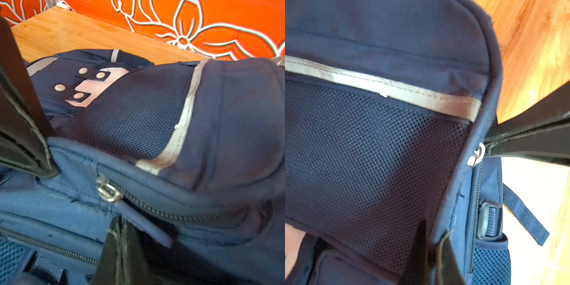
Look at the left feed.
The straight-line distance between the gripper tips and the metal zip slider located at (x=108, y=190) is 2.7 cm.
